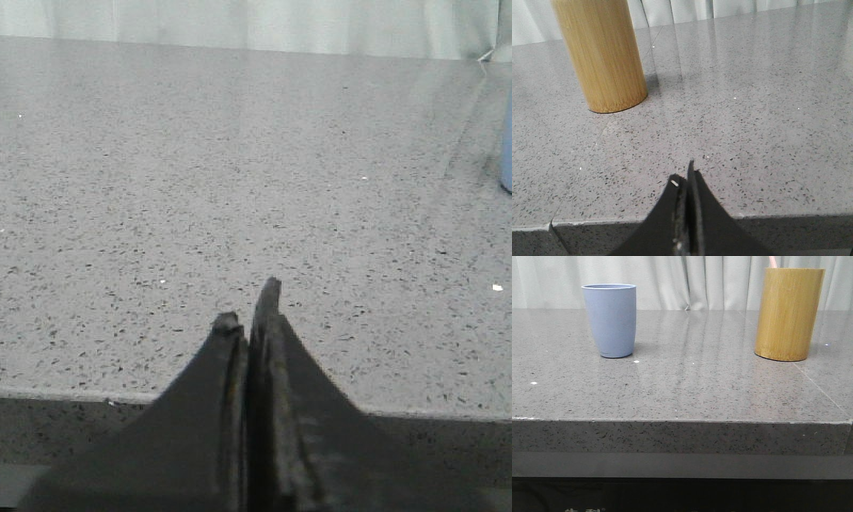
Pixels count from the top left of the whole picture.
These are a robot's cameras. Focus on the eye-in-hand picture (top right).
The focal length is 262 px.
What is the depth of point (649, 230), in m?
0.07
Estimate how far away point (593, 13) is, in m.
0.27
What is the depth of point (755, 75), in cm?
35.6
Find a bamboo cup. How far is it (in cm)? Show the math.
Position in the image: (603, 54)
Edge pixels: (570, 59), (637, 43)
Apparent span = sqrt((637 - 570)^2 + (59 - 43)^2) = 69 px
True span ≈ 7.7 cm
Depth = focal length * true span / apparent span = 262 * 7.7 / 69 = 29.2 cm
